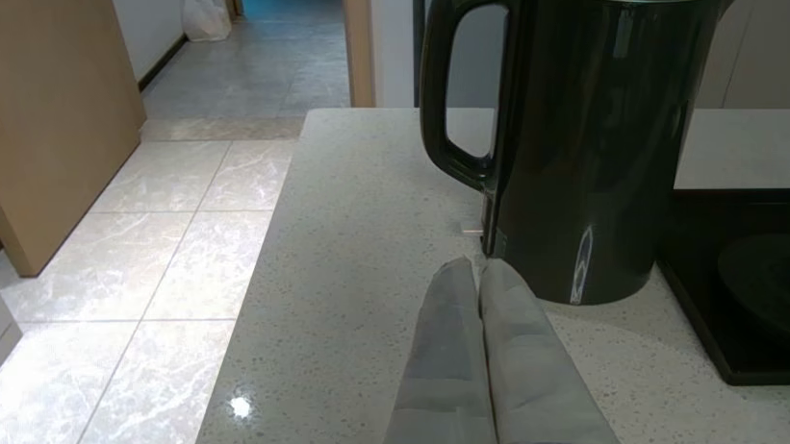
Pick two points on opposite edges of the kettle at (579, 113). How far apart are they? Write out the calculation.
Physical span ≈ 18.4 cm
Opposite edges: (422, 62), (681, 147)
Span in the image = sqrt((681 - 422)^2 + (147 - 62)^2) = 273 px
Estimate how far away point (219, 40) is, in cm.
420.8
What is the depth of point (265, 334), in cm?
45.6
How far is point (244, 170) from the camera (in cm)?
262.1
